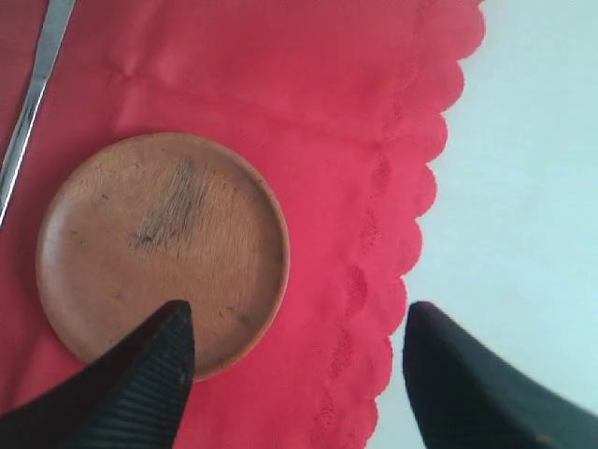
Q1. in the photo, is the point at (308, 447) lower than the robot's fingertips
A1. yes

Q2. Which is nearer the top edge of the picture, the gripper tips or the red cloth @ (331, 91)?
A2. the red cloth @ (331, 91)

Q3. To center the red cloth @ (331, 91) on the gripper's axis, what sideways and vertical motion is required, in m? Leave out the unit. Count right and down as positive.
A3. (+0.023, -0.040)

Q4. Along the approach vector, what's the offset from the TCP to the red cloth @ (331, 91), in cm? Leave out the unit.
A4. 20.2

